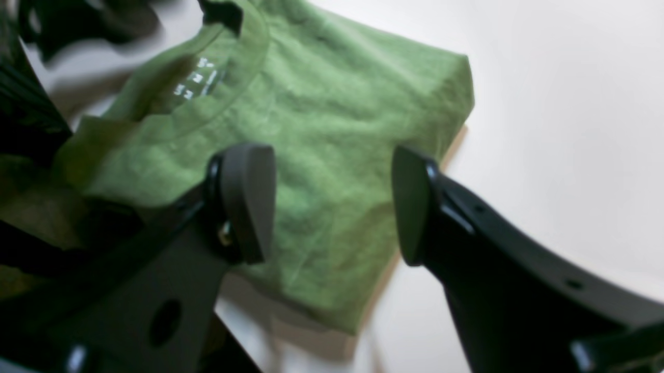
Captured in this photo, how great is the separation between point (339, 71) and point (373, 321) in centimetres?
15.3

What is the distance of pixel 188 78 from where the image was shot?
19.0 cm

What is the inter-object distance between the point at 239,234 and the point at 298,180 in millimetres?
69

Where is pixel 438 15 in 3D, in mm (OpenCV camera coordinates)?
(92, -150, 248)

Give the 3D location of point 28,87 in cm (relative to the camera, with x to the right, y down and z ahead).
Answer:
(-76.9, -25.1, 70.3)

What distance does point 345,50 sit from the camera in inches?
6.66

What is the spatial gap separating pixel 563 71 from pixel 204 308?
11.55 inches

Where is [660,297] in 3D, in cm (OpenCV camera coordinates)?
(20.5, 6.9, 17.3)

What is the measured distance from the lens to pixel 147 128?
18.0 centimetres

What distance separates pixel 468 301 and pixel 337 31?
0.162 m

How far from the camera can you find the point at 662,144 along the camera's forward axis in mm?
204

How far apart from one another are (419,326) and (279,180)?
123 millimetres

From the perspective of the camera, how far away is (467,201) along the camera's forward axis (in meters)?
0.077

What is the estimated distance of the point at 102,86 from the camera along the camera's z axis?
25.0cm

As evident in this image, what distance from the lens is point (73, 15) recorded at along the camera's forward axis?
25.6cm

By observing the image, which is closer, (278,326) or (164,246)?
(164,246)

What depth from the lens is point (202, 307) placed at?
3.02 inches

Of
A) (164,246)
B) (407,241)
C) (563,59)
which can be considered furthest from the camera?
(563,59)

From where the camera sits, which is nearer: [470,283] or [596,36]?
[470,283]

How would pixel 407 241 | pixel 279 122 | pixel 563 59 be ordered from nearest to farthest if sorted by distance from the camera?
pixel 407 241
pixel 279 122
pixel 563 59

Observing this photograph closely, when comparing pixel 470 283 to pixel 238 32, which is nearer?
pixel 470 283

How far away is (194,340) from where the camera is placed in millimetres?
73

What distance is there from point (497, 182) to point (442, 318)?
0.101m
